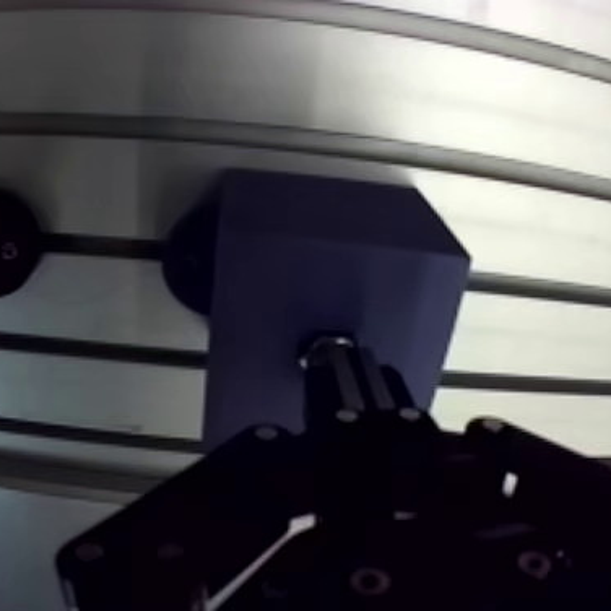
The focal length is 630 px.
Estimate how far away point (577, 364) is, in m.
0.271
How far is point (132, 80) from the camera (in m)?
0.217
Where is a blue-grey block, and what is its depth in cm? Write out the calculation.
Location: (343, 259)
Edges: (212, 307), (455, 317)
Size in pixels = √((455 − 212)² + (317 − 307)²) = 243 px
Real size ≈ 7.3 cm
Distance = focal length × real size ÷ size in pixels = 630 × 7.3 ÷ 243 = 18.9 cm
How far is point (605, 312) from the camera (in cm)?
25.7
